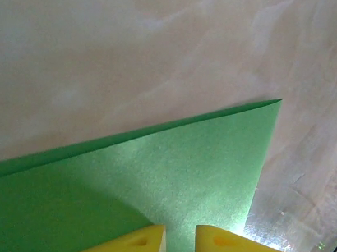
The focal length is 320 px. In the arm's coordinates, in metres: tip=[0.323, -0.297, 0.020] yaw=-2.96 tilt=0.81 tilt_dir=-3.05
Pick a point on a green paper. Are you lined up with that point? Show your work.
Green paper: pixel (167, 178)
Spot straight below the gripper: (169, 232)
Gap right in the image ≈ -0.001 m
Gap up in the image ≈ 0.022 m
Image right, in the arm's axes = (cos(yaw), sin(yaw)) = (cos(-2.96), sin(-2.96)) = (-0.984, -0.181)
Image up, in the arm's axes = (-sin(yaw), cos(yaw)) = (0.181, -0.984)
Move = gap right × image right + gap up × image up = -0.001 × (-0.984, -0.181) + 0.022 × (0.181, -0.984) = (0.005, -0.021) m
Goal = tip + move = (0.323, -0.297) + (0.005, -0.021) = (0.328, -0.318) m
Distance to move = √(0.005² + (-0.021)²) = 0.022 m
Lined up (within 0.02 m)? 0.022 ≥ 0.02, so no
